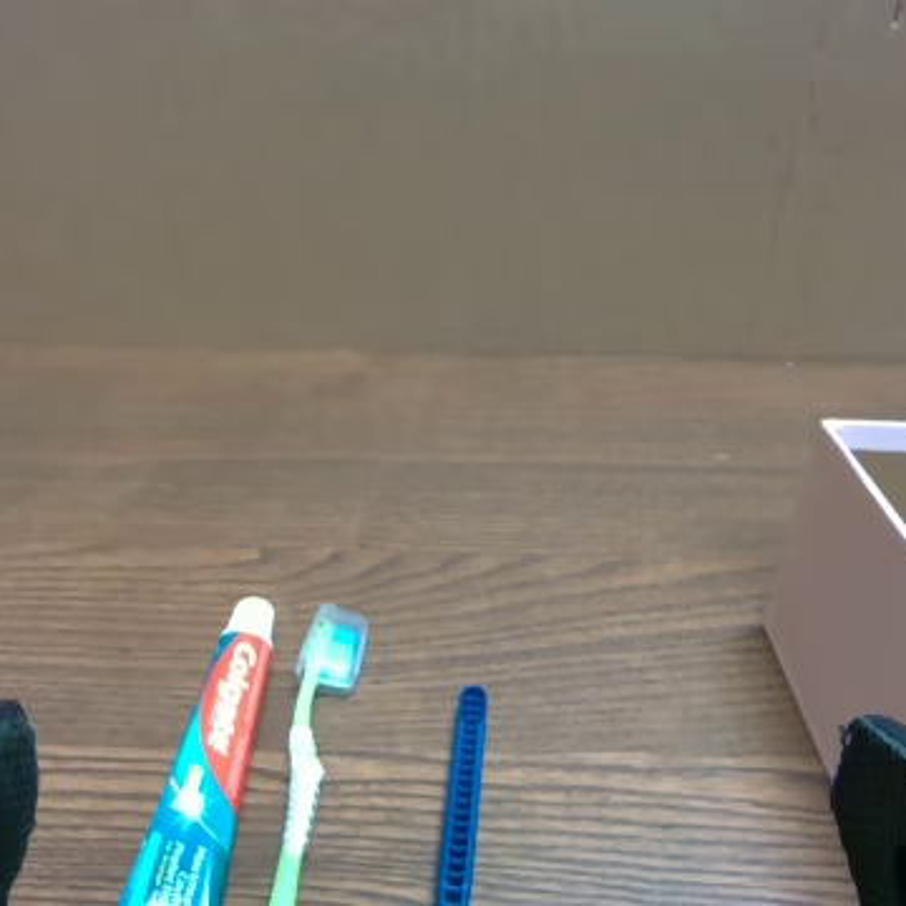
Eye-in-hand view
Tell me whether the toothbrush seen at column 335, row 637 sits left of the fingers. yes
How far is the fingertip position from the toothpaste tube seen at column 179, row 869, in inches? about 7.5 in
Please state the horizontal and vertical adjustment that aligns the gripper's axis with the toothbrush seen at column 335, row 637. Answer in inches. left: 1.7 in, down: 5.6 in
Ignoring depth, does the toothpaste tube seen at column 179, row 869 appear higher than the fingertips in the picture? no
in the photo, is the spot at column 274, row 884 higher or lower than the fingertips lower
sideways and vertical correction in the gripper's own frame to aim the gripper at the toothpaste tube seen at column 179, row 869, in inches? left: 3.1 in, down: 5.8 in
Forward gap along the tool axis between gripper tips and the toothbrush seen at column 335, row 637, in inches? about 7.7 in
